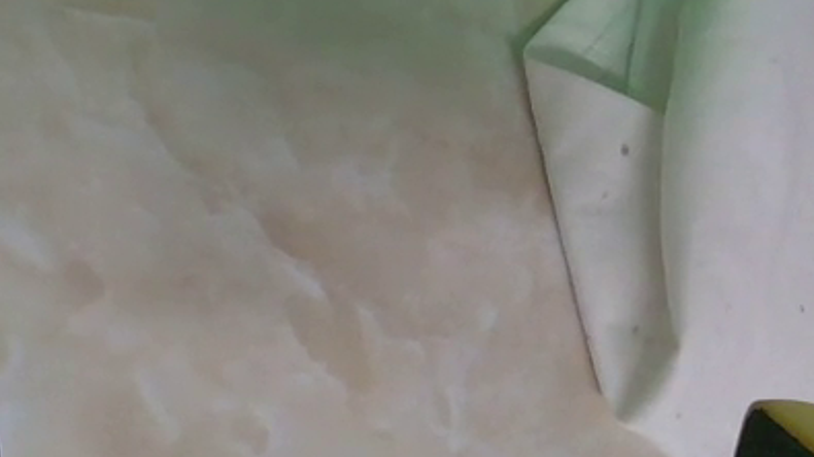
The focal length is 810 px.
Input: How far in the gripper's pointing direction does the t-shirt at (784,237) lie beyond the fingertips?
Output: ~134mm.
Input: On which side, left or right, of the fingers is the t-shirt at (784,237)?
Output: Right.
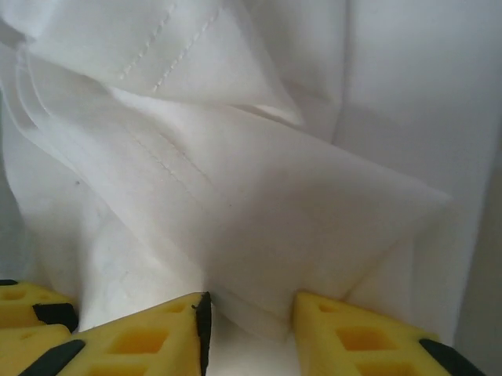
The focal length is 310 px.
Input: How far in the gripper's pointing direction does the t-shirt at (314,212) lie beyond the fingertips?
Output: ~12mm.
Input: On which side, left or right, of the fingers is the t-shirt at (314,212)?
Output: Right.
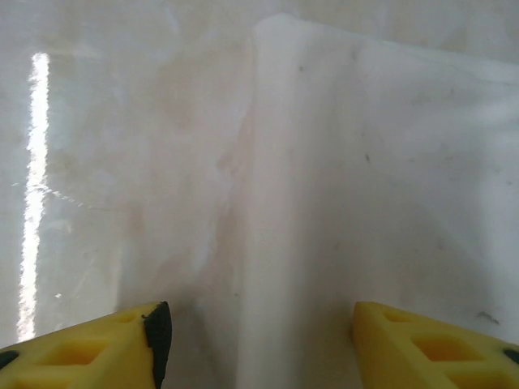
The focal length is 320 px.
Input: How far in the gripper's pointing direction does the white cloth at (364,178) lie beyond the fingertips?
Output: ~38mm.
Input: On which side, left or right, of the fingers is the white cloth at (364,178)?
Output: Right.
